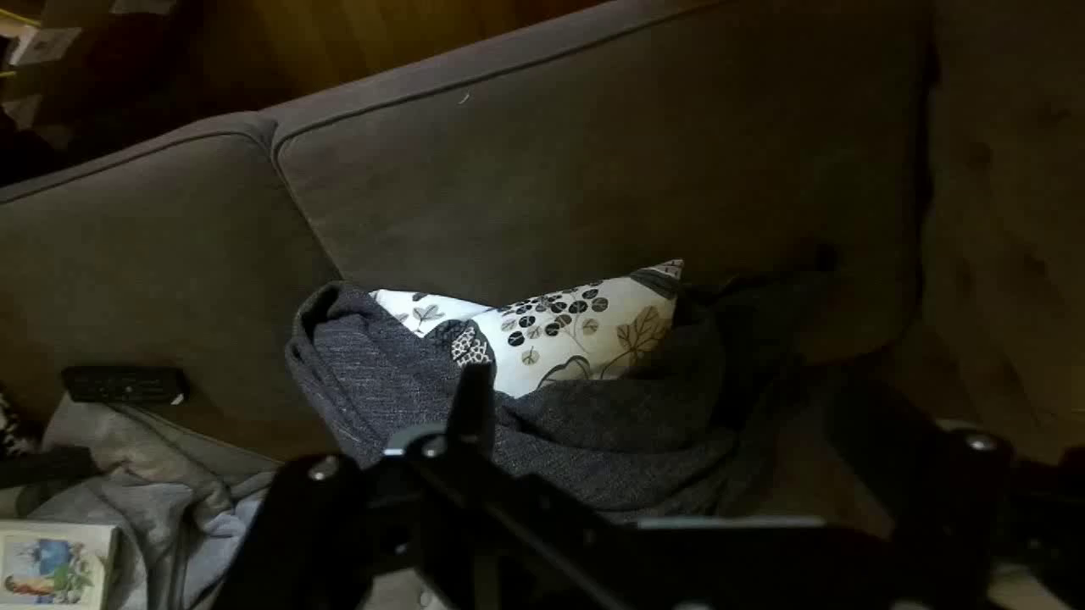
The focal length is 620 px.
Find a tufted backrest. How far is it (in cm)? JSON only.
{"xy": [1004, 231], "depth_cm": 65.4}
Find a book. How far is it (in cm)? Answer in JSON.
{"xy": [54, 553], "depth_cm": 91.1}
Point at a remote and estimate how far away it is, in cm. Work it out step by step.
Position in the image: (96, 384)
Opposite edges: (64, 385), (185, 387)
Size in the image = √((185 − 64)² + (387 − 385)²) = 121 px
Physical size ≈ 17.1 cm
Distance from the camera = focal length × physical size ÷ size in the image = 620 × 17.1 ÷ 121 = 87.6 cm
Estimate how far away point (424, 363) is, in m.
0.774
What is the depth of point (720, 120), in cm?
74.0
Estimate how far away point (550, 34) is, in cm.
72.8
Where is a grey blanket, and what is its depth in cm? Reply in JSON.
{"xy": [623, 439], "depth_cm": 73.1}
